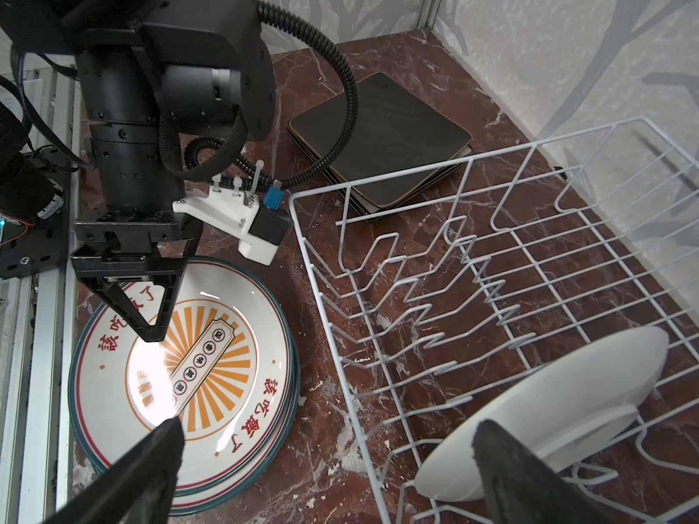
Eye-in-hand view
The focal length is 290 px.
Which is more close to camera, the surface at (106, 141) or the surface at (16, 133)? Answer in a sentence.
Of the surface at (106, 141) and the surface at (16, 133), the one in front from the camera's view is the surface at (106, 141).
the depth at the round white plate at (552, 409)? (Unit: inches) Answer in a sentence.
The range from the camera to the round white plate at (552, 409) is 6.6 inches.
